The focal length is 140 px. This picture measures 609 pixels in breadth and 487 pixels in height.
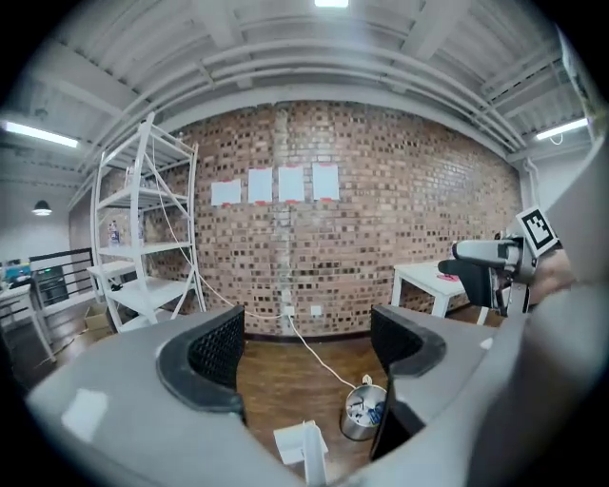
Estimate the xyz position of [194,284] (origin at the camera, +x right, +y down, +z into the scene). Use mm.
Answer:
(-1098, 447, 1142)

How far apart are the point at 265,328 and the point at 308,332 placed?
426 mm

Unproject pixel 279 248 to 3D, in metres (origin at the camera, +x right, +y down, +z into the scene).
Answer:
(-0.245, 0.085, 1.184)

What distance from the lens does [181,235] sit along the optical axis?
1177mm

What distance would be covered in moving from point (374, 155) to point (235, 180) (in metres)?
1.25

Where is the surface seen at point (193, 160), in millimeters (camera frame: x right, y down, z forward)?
(-1105, -754, 1067)

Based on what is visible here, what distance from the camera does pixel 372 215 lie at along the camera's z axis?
3.829 ft

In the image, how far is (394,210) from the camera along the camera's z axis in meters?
1.16

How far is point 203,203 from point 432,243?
7.415 ft

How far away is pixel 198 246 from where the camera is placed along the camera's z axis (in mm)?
1181

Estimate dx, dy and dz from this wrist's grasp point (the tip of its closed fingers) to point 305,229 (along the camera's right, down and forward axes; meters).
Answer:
(-0.031, -0.126, 1.064)

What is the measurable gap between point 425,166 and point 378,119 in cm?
67.2

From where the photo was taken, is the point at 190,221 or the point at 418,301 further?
the point at 418,301

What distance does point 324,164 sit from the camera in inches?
44.60

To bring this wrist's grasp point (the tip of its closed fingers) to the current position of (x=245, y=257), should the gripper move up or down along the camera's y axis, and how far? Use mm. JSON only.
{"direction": "down", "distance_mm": 110}

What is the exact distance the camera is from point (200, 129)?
108.9 cm

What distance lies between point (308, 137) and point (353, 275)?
1.27 m

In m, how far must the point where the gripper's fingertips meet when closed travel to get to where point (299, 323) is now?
1.35

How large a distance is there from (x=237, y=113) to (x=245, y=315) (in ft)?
6.55

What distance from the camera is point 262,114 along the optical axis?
1.09m

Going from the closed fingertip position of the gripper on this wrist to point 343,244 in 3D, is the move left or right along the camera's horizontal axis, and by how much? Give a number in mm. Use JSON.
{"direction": "right", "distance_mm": 279}

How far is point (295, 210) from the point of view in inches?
45.72

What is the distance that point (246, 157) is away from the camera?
3.686 ft

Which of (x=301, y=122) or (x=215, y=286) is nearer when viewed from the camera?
(x=301, y=122)
